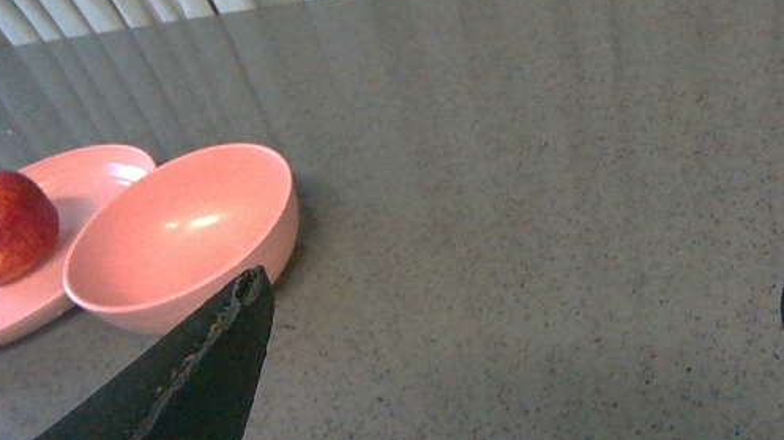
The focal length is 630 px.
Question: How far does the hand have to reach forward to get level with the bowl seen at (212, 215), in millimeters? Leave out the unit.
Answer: 269

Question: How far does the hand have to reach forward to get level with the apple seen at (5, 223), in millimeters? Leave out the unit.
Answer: 255

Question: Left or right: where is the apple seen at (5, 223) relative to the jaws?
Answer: left

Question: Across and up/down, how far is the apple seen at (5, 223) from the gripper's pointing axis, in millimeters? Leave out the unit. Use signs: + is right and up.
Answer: [-311, -187]

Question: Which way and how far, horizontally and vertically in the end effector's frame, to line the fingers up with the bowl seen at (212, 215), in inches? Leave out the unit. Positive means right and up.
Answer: [-7.0, -7.5]

